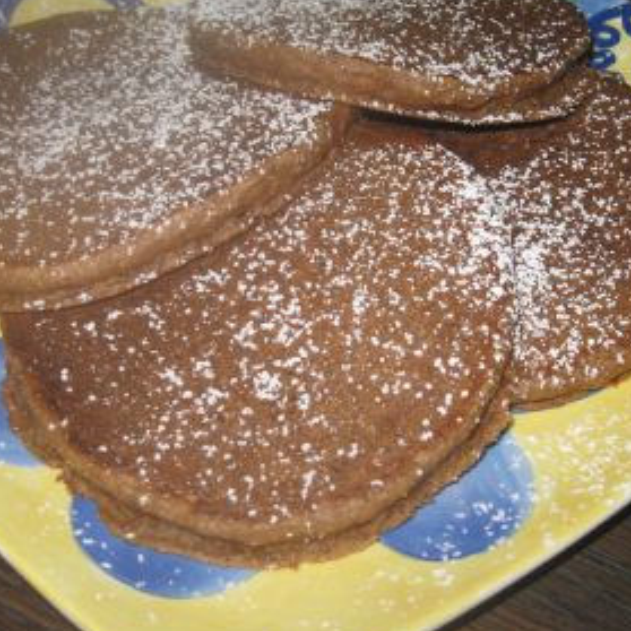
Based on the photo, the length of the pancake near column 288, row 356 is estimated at 12.0cm.
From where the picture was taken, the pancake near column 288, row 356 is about 40.3cm away.
